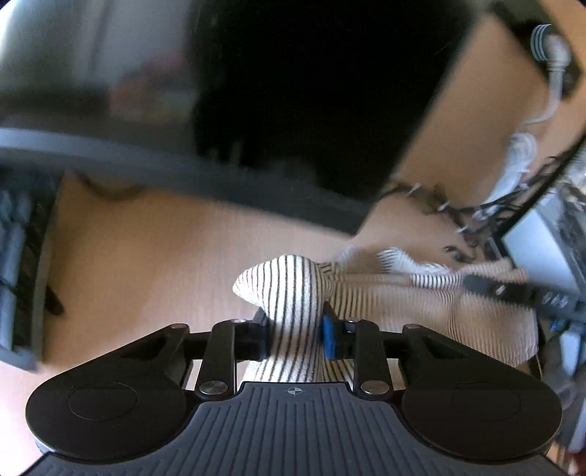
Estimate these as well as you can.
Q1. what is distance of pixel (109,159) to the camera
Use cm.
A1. 9.7 centimeters

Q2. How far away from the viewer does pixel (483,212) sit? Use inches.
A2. 14.1 inches

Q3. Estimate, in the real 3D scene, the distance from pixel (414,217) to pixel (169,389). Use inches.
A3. 13.7 inches

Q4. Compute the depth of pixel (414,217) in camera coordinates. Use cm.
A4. 34.0 centimeters

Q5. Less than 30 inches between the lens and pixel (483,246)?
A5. yes

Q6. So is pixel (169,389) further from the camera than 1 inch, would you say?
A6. yes

